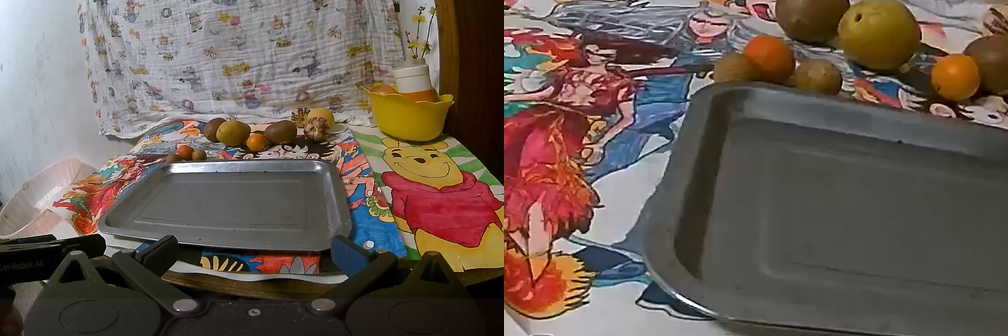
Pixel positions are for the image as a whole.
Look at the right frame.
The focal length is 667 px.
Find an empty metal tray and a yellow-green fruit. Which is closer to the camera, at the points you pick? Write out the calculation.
Empty metal tray: at (934, 240), depth ≈ 29.7 cm
Yellow-green fruit: at (881, 33), depth ≈ 45.0 cm
Comparison: 29.7 < 45.0
Answer: empty metal tray
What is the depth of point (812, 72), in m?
0.402
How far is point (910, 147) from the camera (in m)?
0.376
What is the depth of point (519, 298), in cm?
22.2
